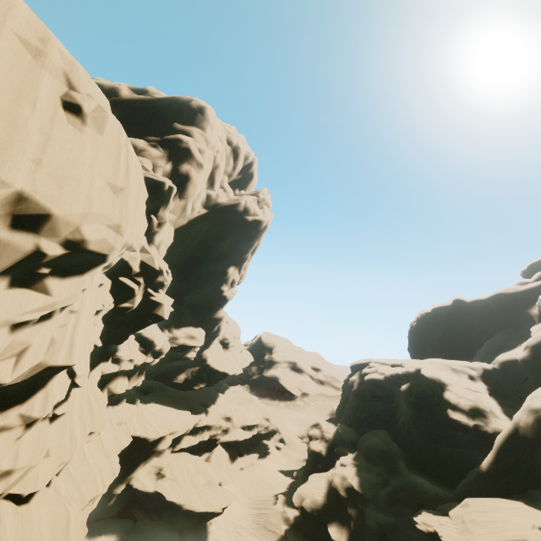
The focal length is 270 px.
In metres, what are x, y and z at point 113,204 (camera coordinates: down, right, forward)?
(-2.26, -5.35, 9.23)

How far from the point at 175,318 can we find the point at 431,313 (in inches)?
1946

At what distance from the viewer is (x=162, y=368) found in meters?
40.0

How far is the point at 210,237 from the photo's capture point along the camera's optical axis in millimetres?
34625

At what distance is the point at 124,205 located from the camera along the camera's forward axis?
9.95 m

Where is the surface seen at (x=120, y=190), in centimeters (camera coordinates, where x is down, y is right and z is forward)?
(-295, -553, 998)

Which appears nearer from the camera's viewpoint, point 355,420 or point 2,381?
point 2,381

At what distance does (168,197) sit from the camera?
1928 cm

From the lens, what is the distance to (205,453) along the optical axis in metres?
38.4

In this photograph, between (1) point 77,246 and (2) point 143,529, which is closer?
(1) point 77,246

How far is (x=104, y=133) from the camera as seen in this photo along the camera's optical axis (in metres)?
10.1

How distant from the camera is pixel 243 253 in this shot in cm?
4169

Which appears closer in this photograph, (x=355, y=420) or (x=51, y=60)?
(x=51, y=60)

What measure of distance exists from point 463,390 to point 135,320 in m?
32.4

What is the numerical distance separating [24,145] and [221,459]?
137 ft

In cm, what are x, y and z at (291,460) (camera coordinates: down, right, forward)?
(3435, 375, 4897)

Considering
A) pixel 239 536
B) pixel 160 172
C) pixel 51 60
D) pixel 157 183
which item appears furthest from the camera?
pixel 239 536

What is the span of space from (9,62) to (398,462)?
39321 mm

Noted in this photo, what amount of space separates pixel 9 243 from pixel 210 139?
26843 mm

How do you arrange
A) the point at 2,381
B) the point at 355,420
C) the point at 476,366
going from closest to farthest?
the point at 2,381 → the point at 476,366 → the point at 355,420

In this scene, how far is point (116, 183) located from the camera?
384 inches

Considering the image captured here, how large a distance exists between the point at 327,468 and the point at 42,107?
132ft

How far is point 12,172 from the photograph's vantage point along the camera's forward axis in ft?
20.1
